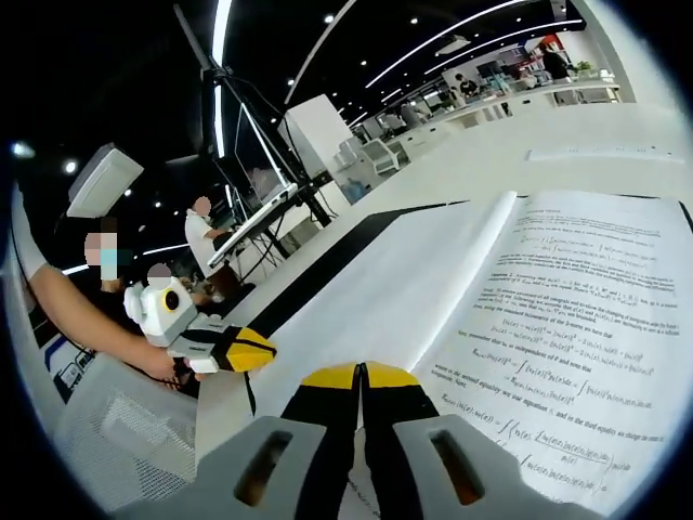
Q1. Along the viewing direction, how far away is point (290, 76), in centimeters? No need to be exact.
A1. ~281 centimeters

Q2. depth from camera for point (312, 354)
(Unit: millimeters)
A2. ~175 millimeters

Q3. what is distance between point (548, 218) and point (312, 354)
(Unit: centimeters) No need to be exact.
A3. ~21 centimeters

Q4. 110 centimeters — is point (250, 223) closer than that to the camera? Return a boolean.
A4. True

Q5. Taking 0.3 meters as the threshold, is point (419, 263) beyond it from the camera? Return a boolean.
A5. False

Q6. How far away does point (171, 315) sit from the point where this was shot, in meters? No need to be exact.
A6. ~0.20 meters

